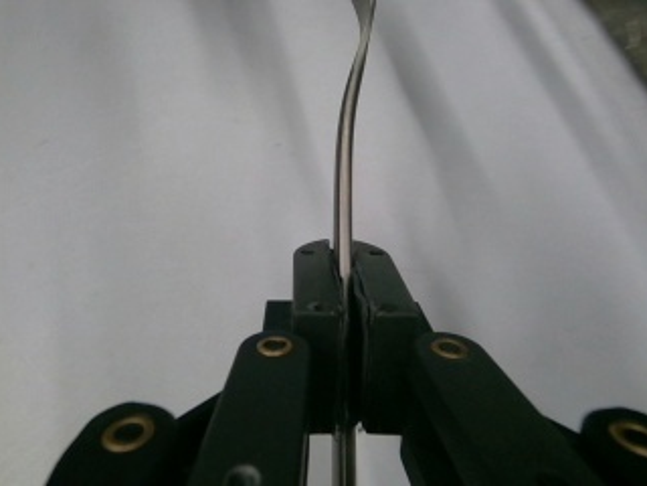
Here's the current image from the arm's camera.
whats closer to the camera pixel column 350, row 412 or pixel column 221, row 252 pixel column 350, row 412
Pixel column 172, row 209 and pixel column 381, row 169: distance? around 7.9 cm
What depth would a depth sensor at the camera report for pixel column 381, row 169? around 16.1 cm
